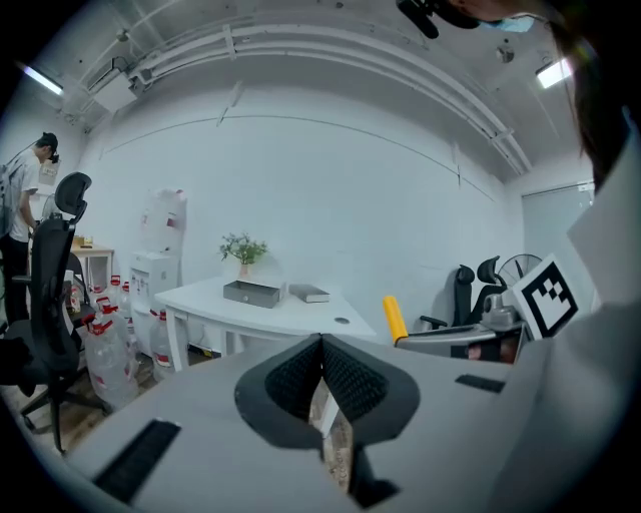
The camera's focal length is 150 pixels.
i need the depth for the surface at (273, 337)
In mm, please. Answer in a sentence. Looking through the camera, the surface at (273, 337) is about 497 millimeters away.
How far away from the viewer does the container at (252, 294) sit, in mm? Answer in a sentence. The depth of the container at (252, 294) is 617 millimeters.
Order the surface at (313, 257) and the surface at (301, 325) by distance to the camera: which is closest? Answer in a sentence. Checking the surface at (313, 257) against the surface at (301, 325), the one with less depth is the surface at (301, 325).
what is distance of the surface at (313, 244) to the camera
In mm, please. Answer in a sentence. The range from the camera to the surface at (313, 244) is 1103 millimeters.
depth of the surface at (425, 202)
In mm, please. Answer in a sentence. Looking through the camera, the surface at (425, 202) is about 1187 millimeters away.
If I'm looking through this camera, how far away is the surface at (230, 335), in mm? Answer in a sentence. The depth at the surface at (230, 335) is 1075 millimeters.
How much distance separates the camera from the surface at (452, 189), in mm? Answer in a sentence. From the viewpoint of this photo, the surface at (452, 189) is 1227 millimeters away.
